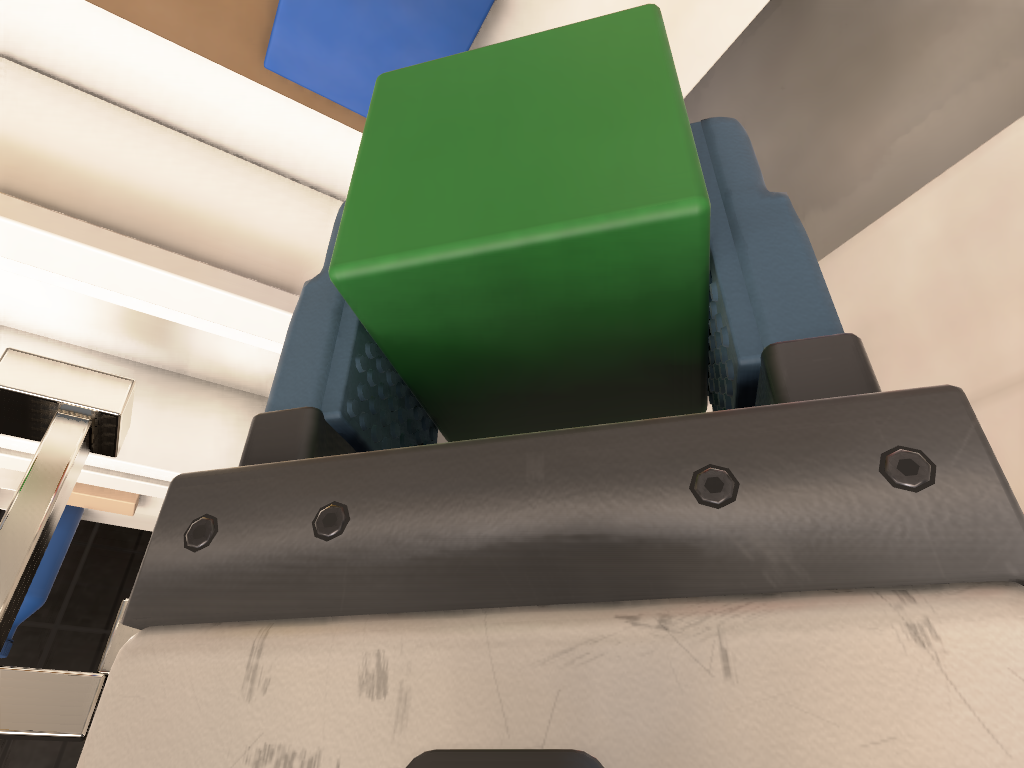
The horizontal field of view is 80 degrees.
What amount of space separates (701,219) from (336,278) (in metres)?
0.05

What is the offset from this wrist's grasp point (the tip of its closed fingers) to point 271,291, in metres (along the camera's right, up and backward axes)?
(-0.139, 0.019, -0.204)

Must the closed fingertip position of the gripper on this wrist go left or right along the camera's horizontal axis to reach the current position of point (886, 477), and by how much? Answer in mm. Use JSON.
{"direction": "right", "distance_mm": 29}

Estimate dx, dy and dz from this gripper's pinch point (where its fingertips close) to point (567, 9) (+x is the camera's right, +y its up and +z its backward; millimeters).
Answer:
(21, 158, -180)

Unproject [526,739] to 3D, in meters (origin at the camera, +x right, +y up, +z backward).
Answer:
(0.001, -0.031, -0.053)

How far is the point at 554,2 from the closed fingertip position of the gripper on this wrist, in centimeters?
23.9

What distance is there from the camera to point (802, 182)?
562 millimetres

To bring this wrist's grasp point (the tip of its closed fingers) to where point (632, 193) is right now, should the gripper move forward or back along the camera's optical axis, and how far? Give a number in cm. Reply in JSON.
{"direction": "back", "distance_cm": 4.6}

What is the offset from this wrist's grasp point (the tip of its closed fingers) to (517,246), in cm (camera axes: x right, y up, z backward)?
(-0.6, -1.3, 4.4)

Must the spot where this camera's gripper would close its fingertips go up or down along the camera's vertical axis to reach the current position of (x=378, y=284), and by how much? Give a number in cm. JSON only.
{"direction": "down", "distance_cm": 1.7}

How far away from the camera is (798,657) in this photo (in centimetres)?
5.1

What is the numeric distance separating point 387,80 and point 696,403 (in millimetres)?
85

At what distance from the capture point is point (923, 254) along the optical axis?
0.979 ft

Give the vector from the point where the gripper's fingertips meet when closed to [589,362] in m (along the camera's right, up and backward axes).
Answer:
(0.006, -0.028, 0.022)

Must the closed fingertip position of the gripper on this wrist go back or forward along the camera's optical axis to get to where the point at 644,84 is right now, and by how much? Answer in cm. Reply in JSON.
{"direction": "back", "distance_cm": 3.4}

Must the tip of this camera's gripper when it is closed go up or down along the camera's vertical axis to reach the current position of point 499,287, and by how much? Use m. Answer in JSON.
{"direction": "down", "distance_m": 0.018}

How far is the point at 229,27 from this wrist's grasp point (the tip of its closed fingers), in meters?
0.26

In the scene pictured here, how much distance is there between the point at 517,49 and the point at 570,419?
69 mm

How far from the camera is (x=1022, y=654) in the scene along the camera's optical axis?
47mm

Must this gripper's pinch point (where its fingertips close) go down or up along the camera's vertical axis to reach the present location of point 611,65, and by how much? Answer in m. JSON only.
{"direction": "up", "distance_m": 0.020}
